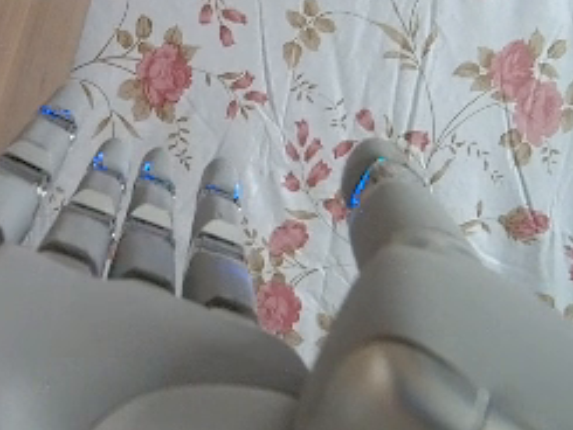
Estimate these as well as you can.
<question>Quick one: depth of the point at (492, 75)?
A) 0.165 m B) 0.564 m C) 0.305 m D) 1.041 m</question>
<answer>B</answer>
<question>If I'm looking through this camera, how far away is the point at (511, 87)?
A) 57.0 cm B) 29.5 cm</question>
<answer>A</answer>
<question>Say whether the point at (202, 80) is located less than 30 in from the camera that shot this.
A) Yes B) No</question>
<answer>A</answer>
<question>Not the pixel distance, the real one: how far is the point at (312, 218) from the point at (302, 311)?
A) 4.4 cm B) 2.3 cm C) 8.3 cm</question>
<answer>C</answer>
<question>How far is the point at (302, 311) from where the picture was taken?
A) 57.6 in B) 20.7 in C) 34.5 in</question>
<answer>B</answer>
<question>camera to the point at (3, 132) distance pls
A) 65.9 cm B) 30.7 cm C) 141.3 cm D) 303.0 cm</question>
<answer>B</answer>
